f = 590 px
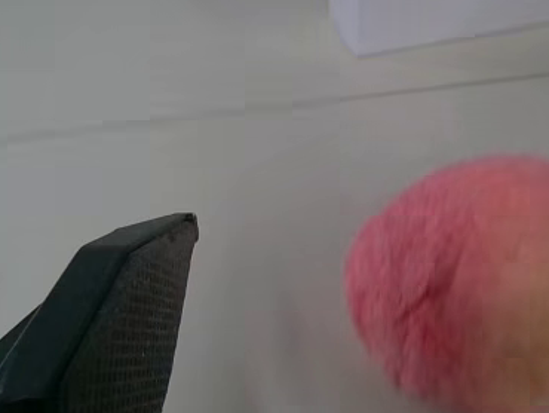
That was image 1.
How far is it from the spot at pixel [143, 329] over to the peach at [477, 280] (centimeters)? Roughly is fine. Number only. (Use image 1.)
7

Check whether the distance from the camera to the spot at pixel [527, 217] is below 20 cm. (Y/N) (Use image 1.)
Y.

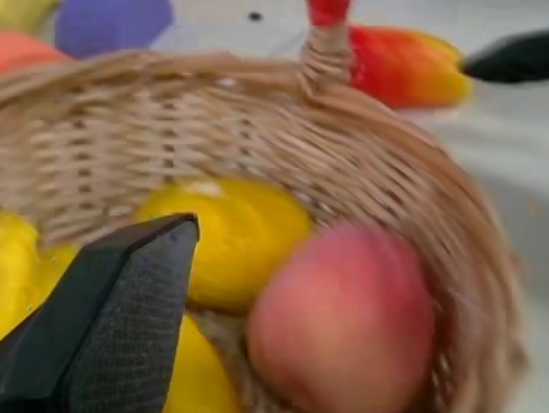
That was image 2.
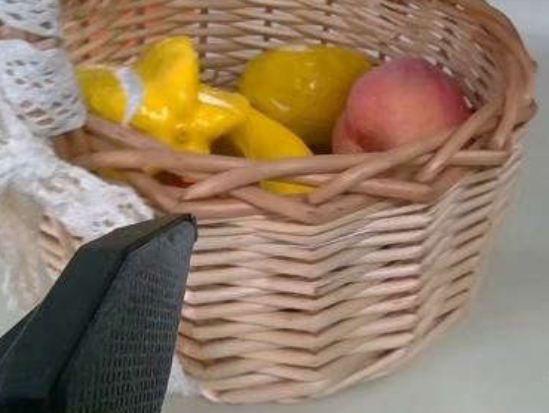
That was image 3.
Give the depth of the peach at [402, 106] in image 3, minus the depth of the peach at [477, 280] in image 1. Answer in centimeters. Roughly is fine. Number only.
12

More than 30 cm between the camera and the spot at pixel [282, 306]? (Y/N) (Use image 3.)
N.

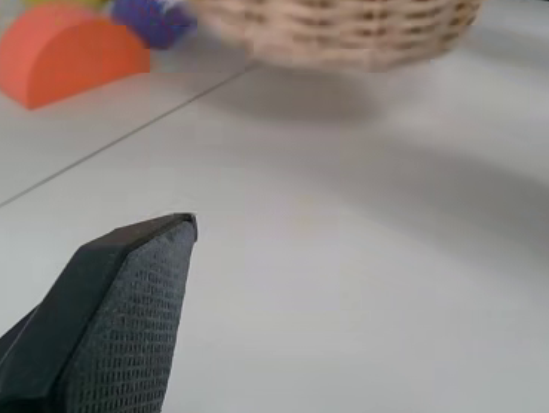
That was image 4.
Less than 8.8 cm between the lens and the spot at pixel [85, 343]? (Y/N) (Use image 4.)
Y.

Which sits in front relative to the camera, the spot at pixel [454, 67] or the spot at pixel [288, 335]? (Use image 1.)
spot at pixel [288, 335]

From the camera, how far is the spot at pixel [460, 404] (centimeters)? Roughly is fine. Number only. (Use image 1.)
14

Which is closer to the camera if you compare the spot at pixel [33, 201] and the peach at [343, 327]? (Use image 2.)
peach at [343, 327]

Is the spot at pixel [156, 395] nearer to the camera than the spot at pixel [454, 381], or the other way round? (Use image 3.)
spot at pixel [156, 395]

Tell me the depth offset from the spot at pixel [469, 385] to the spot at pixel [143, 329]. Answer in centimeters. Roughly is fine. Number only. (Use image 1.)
-5

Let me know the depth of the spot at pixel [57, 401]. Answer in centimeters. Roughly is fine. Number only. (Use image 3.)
6

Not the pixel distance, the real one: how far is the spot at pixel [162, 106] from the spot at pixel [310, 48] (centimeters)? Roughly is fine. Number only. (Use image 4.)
15

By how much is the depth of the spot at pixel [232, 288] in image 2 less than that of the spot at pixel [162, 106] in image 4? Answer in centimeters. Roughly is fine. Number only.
17

